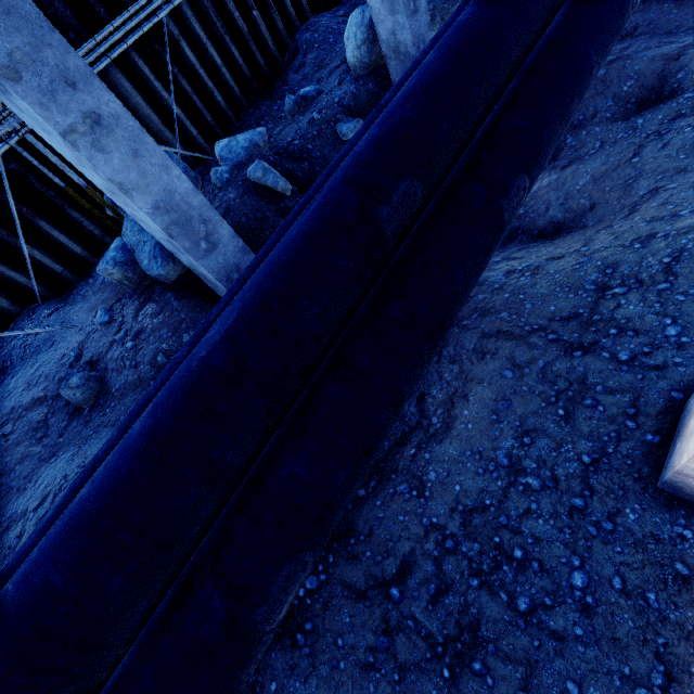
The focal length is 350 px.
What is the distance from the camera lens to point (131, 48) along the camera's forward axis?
6457mm

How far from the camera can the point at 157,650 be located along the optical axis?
72.6 inches

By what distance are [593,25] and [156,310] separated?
5942 mm

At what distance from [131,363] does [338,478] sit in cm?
402

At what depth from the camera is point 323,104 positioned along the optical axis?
7047 millimetres

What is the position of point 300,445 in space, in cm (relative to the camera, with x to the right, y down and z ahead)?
(-28, 60, 213)

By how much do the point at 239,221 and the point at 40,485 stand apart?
14.7 feet

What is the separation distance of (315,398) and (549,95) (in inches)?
128

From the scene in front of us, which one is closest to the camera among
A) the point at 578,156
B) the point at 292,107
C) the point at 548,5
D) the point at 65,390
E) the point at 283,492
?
the point at 283,492

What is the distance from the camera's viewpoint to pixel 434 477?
2.81 meters

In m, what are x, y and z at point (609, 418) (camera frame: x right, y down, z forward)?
(1.89, 0.51, 2.50)

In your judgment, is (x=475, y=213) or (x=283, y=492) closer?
(x=283, y=492)

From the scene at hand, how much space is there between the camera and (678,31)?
17.6 ft

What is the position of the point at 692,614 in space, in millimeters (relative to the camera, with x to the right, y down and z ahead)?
(1898, 1469, 1907)

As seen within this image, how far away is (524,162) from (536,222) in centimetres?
265

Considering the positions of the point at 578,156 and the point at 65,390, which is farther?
the point at 578,156

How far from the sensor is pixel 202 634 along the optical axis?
1.83 meters

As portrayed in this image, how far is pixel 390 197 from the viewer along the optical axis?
2.25 m

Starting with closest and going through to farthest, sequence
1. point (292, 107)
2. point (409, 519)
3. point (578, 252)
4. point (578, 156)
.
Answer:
point (409, 519)
point (578, 252)
point (578, 156)
point (292, 107)

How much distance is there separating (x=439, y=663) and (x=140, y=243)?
18.9 feet

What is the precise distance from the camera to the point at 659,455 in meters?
2.26

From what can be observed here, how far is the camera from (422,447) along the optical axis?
9.92ft

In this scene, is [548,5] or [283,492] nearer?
[283,492]
